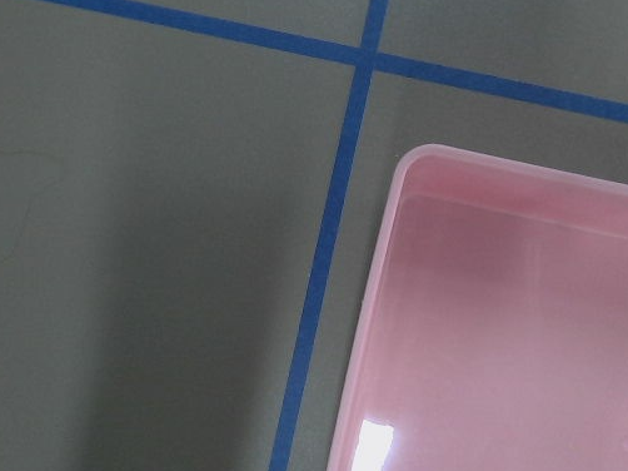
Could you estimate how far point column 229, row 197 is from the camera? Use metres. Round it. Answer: 0.32
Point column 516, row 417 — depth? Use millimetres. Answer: 309
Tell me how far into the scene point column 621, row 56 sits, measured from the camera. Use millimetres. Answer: 308
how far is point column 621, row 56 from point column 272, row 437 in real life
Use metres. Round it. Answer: 0.28
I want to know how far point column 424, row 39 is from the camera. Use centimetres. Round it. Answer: 32
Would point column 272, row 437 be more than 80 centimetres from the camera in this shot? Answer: nope
